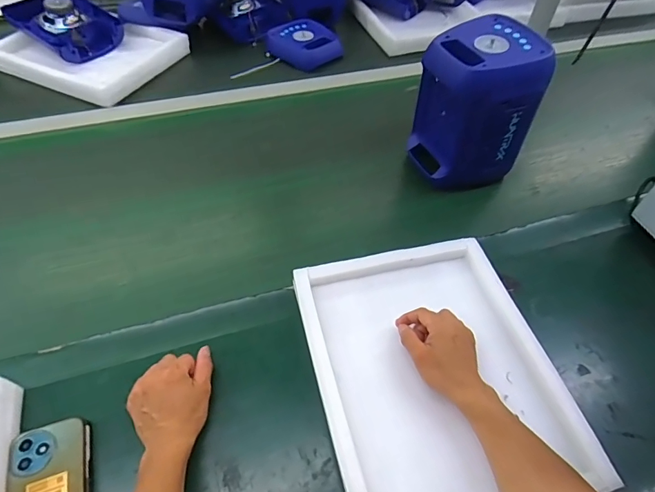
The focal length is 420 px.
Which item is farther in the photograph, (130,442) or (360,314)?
(360,314)

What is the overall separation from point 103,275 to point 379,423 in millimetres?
460

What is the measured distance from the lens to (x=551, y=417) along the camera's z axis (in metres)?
0.508

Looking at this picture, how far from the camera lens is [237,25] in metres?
1.156

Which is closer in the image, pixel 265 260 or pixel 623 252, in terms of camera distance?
pixel 623 252

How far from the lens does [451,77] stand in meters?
0.670

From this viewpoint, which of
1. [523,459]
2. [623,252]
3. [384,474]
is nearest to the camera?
[523,459]

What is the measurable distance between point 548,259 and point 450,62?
14.62 inches

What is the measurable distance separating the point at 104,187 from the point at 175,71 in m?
0.365

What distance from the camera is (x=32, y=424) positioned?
51.2 centimetres

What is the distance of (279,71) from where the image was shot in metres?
1.072

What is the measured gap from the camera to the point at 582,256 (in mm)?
735

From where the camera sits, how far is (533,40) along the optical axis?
0.677 metres

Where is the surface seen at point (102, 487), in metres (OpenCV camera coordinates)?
(-0.251, 0.269, 0.478)

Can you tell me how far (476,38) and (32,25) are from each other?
3.328 ft

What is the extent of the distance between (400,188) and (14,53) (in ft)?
3.230

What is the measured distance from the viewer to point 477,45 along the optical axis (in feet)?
2.216

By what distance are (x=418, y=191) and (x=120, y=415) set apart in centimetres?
63.7

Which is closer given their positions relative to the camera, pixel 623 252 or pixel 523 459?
pixel 523 459

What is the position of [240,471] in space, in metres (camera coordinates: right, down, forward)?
(-0.099, 0.258, 0.489)

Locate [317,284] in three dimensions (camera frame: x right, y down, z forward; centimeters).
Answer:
(-1.5, 5.6, 61.5)

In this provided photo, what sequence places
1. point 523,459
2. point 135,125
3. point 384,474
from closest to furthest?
point 523,459
point 384,474
point 135,125

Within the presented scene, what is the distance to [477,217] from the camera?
2.699ft
